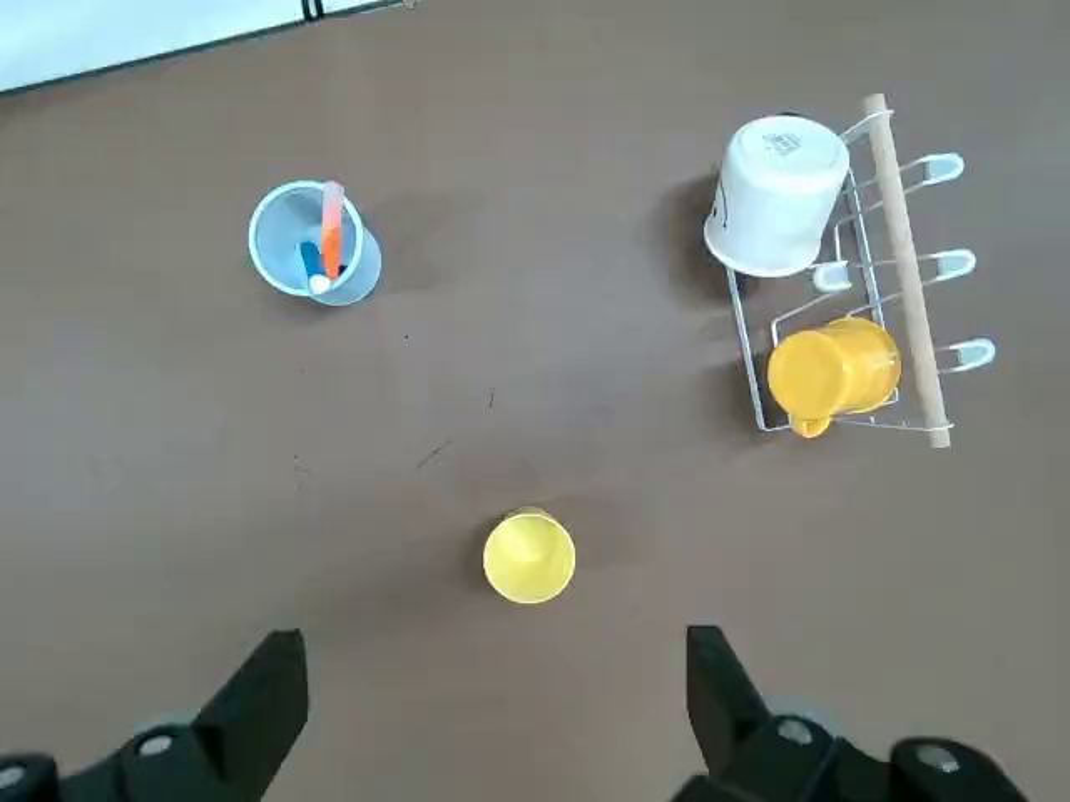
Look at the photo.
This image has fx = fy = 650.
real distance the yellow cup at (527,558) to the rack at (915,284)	39.0 centimetres
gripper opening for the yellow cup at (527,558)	8.4 centimetres
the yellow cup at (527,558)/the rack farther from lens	the yellow cup
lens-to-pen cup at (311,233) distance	56.6 centimetres
